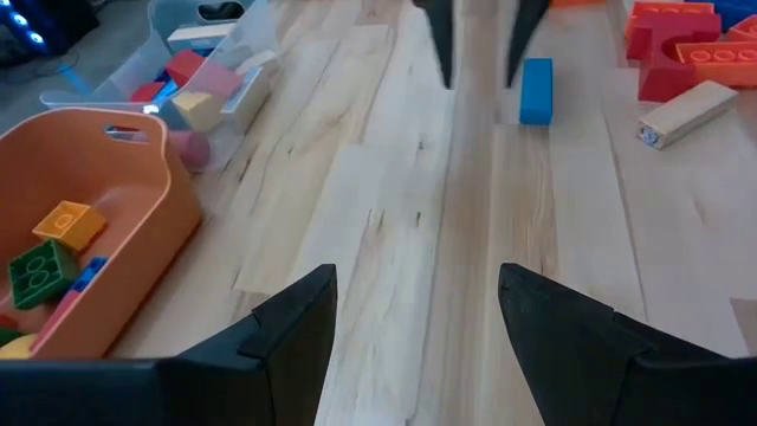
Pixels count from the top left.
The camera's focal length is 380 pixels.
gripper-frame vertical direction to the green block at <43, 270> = down
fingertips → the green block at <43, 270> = 11.7 inches
